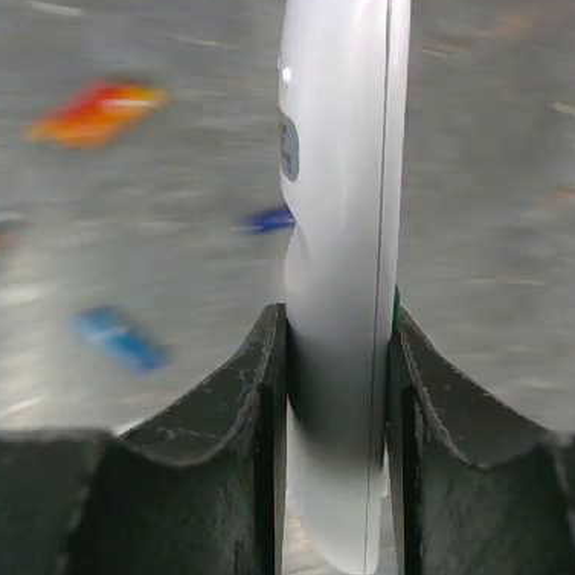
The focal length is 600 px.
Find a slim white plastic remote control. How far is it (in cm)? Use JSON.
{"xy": [346, 9], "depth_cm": 9.5}
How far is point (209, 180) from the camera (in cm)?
29.8
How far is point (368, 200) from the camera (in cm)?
10.4
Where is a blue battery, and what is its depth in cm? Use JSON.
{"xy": [102, 327], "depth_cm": 28.8}
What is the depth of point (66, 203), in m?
0.286
